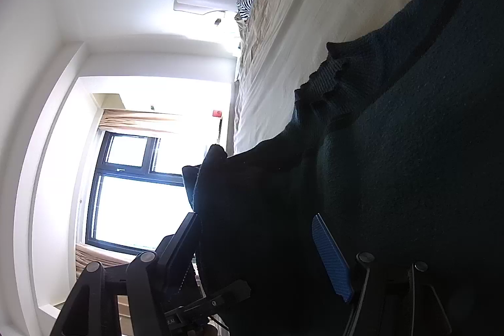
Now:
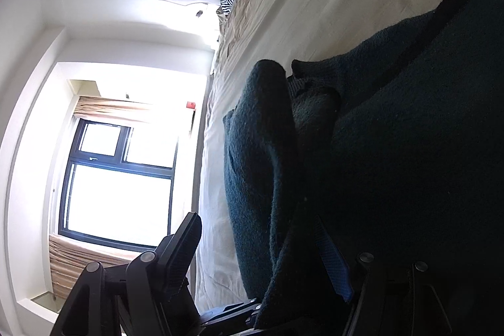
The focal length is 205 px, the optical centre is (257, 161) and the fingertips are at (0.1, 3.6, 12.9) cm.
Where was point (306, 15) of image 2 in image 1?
[331, 1]
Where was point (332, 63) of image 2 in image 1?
[369, 39]
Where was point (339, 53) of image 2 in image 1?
[374, 28]
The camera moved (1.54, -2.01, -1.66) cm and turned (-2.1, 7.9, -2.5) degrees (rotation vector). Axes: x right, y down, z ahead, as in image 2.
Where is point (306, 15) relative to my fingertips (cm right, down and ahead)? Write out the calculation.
Match in image 1: (331, 1)
Lens distortion: too large to triangulate
Depth ≈ 22.7 cm
Right of the camera ≈ 6.8 cm
Down from the camera ≈ -20.4 cm
Offset = (right, down, depth) - fingertips = (6.8, -20.4, 22.7) - (0.1, 3.6, 12.9) = (6.7, -24.0, 9.8) cm
Would closing now pinch that exact spot? no
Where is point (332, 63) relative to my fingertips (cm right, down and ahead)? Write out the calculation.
Match in image 1: (369, 39)
Lens distortion: too large to triangulate
Depth ≈ 16.9 cm
Right of the camera ≈ 7.1 cm
Down from the camera ≈ -9.3 cm
Offset = (right, down, depth) - fingertips = (7.1, -9.3, 16.9) - (0.1, 3.6, 12.9) = (7.0, -12.9, 4.0) cm
Would closing now pinch that exact spot? no
